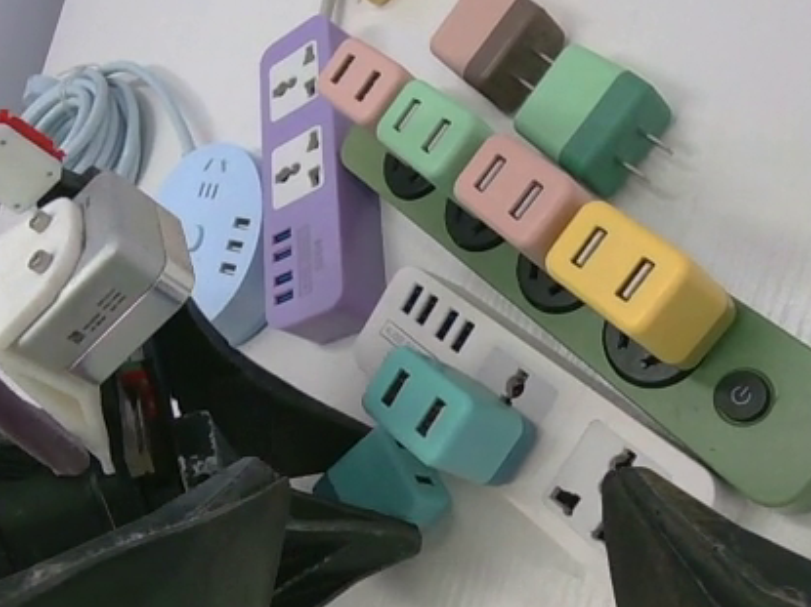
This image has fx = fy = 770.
Picture a shutter sliding down over the image from the top. Which gets covered first: the teal adapter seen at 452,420 or the yellow plug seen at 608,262?
the yellow plug
Is a small leftward camera yaw a good way to centre the yellow plug?
no
For a viewer looking at a mirror reflection of this photo, which item sits on the right-hand side, the green power strip seen at 778,457 or the yellow plug?
the yellow plug
If the photo were rotated 180 degrees, which side of the teal adapter would the green power strip seen at 778,457 be on, left or right?
left
If I exchange the positions of the white power strip seen at 587,438 and the teal adapter, which way does the teal adapter travel in this photo, right or left?
right
